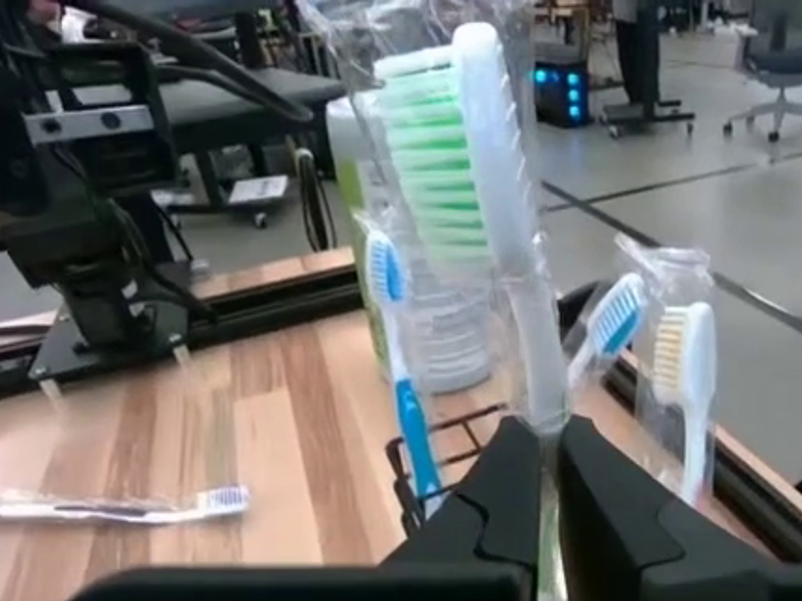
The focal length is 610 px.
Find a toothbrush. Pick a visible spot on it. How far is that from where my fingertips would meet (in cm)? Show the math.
Where the fingertips would meet: pixel (547, 439), depth ≈ 10.9 cm
Toothbrush: pixel (684, 343), depth ≈ 18.0 cm
Forward = object depth − fingertip depth = 18.0 − 10.9 = 7.1 cm
Right of the fingertips ≈ 4.8 cm
Down from the fingertips ≈ -1.6 cm
Total distance = √(forward² + right² + down²) = √(7.1² + 4.8² + (-1.6)²) = 8.7 cm
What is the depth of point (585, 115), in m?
4.467
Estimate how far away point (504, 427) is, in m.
0.098
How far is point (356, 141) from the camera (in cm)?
38.3
